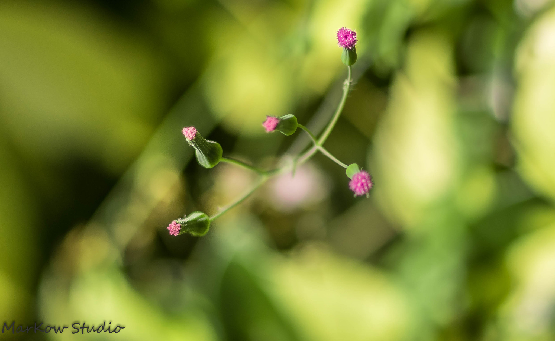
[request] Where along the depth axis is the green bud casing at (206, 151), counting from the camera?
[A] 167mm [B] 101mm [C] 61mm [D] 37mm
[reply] B
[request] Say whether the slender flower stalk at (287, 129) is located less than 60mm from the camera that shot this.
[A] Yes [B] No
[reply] B
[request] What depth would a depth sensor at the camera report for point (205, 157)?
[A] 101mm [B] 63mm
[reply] A
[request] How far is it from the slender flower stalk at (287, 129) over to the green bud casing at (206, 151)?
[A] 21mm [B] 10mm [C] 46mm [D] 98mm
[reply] A
